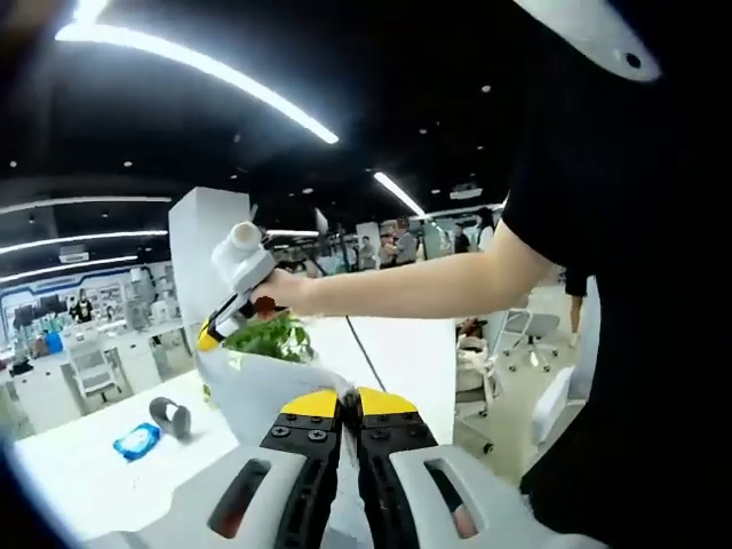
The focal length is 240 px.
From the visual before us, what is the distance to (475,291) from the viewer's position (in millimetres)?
251

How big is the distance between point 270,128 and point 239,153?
25.11 inches

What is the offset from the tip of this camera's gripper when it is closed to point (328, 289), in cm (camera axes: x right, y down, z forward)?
(-3.1, -3.7, 16.0)

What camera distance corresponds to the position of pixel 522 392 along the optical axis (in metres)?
1.391

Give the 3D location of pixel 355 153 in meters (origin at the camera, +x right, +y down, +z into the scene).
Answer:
(-0.028, -1.867, 3.290)

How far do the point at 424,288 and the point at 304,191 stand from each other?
446.6cm

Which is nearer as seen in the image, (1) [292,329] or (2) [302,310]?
(2) [302,310]

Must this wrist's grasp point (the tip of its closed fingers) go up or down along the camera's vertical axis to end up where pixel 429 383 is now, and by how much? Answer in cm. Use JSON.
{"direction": "down", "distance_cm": 27.7}

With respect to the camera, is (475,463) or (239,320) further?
(239,320)

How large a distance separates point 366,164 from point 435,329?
3.262 metres

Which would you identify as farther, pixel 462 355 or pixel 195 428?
pixel 462 355

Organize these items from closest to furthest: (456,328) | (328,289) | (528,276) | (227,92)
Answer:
(528,276) < (328,289) < (456,328) < (227,92)

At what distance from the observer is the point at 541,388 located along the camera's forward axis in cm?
133.8

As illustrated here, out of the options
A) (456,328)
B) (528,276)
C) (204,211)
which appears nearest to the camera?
(528,276)

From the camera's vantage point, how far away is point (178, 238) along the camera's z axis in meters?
3.078

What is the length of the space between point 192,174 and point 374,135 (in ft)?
8.801

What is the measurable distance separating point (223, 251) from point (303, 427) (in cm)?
24.6

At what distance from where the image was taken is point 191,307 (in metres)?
3.006

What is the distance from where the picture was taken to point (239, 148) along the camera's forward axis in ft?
8.317

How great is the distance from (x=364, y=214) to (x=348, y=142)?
2282 millimetres

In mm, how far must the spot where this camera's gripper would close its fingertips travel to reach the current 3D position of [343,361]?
902

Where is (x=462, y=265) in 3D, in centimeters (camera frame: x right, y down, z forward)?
(12.1, -1.4, 25.8)

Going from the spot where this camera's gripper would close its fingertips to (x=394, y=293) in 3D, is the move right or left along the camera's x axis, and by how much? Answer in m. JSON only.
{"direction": "right", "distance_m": 0.044}

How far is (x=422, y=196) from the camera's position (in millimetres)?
5139

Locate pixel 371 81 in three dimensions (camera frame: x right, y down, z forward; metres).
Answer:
(0.144, -1.990, 1.846)

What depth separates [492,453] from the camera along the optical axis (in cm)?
95.3

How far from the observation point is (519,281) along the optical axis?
223mm
